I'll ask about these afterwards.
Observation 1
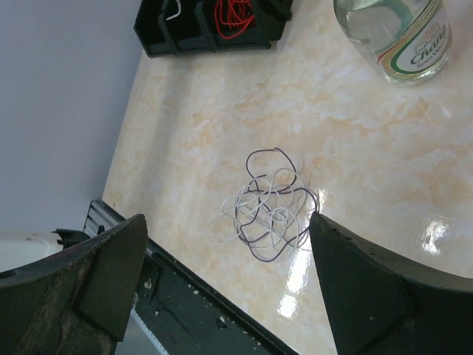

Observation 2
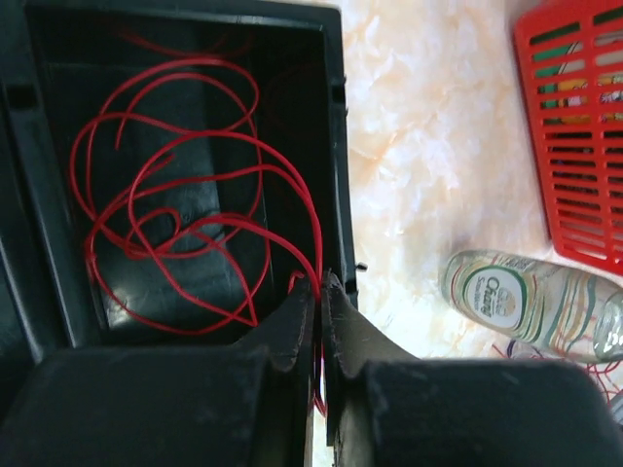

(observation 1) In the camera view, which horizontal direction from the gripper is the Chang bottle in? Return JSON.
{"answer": "right"}
